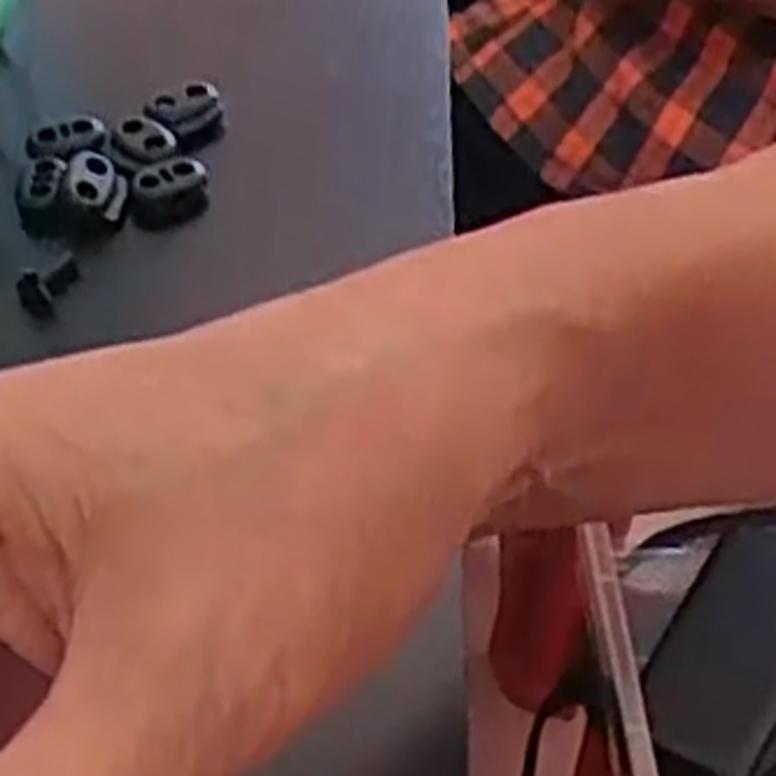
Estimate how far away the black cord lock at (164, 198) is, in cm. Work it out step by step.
Edges: (129, 193), (208, 193)
Physical size ≈ 2.2 cm
Size in pixels = 208 - 129 = 79 px
Focal length ≈ 1430 px
Distance = focal length · physical size / size in pixels = 1430 · 2.2 / 79 = 39.8 cm
